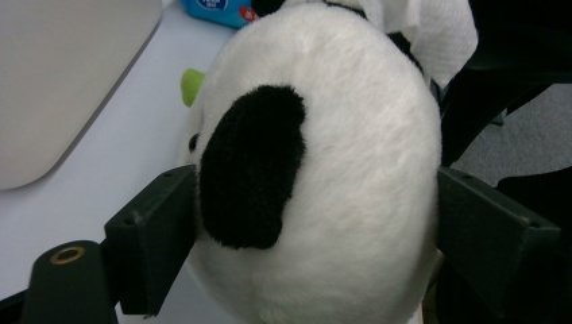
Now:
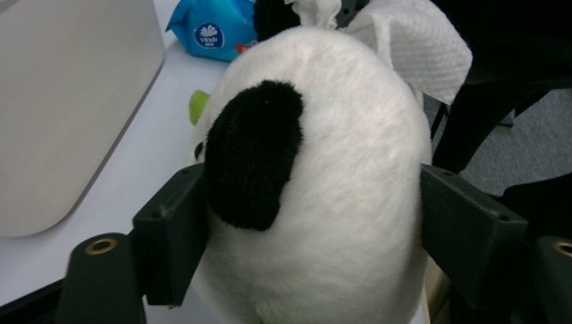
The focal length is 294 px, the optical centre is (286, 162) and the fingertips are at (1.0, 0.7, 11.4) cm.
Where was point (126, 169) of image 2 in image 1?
[115, 128]
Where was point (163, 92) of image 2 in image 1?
[159, 52]
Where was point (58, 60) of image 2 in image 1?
out of view
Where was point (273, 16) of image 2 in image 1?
out of view
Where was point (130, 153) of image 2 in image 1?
[120, 112]
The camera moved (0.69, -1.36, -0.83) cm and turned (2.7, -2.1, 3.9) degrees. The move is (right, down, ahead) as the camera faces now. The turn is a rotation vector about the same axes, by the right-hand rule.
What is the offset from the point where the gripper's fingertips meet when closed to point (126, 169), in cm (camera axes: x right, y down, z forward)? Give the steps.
In image 1: (115, 128)
Lens distortion: small
Without the rotation = (115, 128) rotated by (-2.7, 2.1, -3.9) degrees = (128, 154)
Disparity in y = 154 - 169 = -15 px
Pixels from centre = 154 - 162 = -8 px
Depth = (focal length * move down - pixels from centre * move ahead) / disparity = (294 * (-1.36) - (-8) * (-0.83)) / (-15) = (-399.84 - 6.64) / (-15) = -406.48 / (-15) = 27.1 cm
Right of the camera: about -14.9 cm
Down from the camera: about 0.6 cm
Offset = (right, down, depth) - fingertips = (-14.9, 0.6, 27.1) - (1.0, 0.7, 11.4) = (-15.9, -0.1, 15.7) cm
Between the fingers? no
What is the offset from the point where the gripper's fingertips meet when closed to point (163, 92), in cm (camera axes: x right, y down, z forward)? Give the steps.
In image 1: (159, 52)
Lens distortion: small
Without the rotation = (159, 52) rotated by (-2.7, 2.1, -3.9) degrees = (167, 77)
Disparity in y = 77 - 92 = -15 px
Pixels from centre = 77 - 162 = -85 px
Depth = (focal length * move down - pixels from centre * move ahead) / disparity = (294 * (-1.36) - (-85) * (-0.83)) / (-15) = (-399.84 - 70.55) / (-15) = -470.39 / (-15) = 31.4 cm
Right of the camera = (x - centre x) * depth / focal length = (163 - 286) * 31.4 / 294 = -13.1 cm
Down from the camera = (y - centre y) * depth / focal length = (92 - 162) * 31.4 / 294 = -7.5 cm
Offset = (right, down, depth) - fingertips = (-13.1, -7.5, 31.4) - (1.0, 0.7, 11.4) = (-14.1, -8.2, 20.0) cm
Between the fingers? no
